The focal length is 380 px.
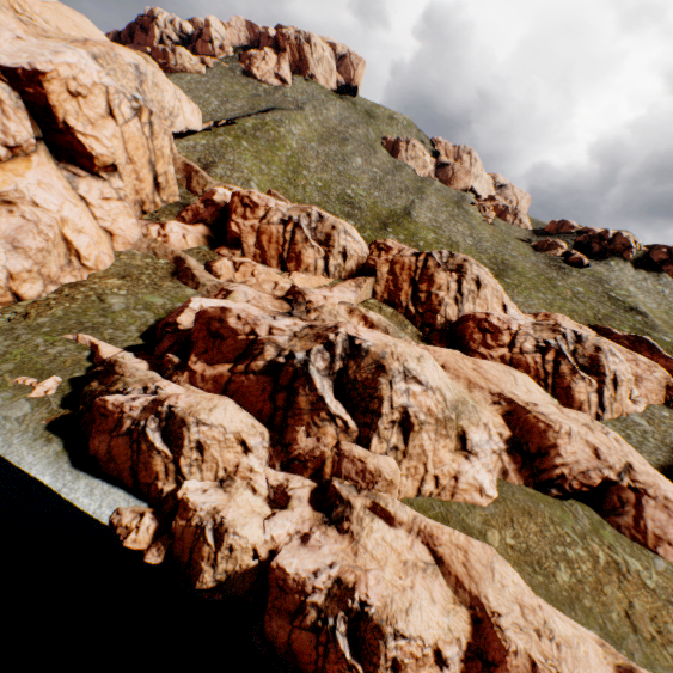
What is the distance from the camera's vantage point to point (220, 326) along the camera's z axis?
79.4 ft

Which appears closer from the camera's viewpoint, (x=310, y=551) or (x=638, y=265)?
(x=310, y=551)

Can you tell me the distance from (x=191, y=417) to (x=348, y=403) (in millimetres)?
8114

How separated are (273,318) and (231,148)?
51857 mm

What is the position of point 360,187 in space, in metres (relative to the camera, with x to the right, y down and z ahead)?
(4.90, -29.96, 77.00)

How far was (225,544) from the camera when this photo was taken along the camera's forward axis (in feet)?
52.4

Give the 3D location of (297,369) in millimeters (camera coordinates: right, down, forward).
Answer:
(-2128, 1823, 20997)

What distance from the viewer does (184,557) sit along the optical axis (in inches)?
638

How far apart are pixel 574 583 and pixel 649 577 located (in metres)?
5.52

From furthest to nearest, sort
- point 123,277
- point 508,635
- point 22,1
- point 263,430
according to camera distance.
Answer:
1. point 22,1
2. point 123,277
3. point 263,430
4. point 508,635

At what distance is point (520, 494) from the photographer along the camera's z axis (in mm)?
23298

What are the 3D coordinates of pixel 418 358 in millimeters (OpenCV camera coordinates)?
(5233, 1346, 23930)

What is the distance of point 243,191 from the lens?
45674 millimetres

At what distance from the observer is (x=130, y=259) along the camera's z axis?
37608 mm

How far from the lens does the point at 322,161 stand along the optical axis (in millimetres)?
79228

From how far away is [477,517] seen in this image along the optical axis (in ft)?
69.9

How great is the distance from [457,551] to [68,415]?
20828 millimetres

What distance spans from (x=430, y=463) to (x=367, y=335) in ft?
28.0

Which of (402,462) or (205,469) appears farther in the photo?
(402,462)

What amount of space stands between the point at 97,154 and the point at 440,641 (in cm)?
4501

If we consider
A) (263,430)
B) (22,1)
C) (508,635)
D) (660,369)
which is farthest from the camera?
(22,1)

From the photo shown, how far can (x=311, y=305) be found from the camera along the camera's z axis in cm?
3379
